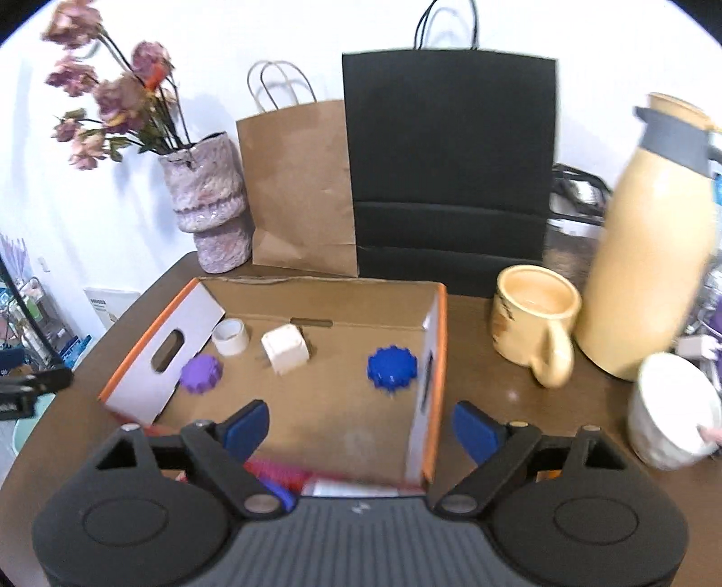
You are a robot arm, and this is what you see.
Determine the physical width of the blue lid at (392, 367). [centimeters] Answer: The blue lid at (392, 367): about 5.1 centimeters.
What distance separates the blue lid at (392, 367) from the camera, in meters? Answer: Roughly 0.342 meters from the viewpoint.
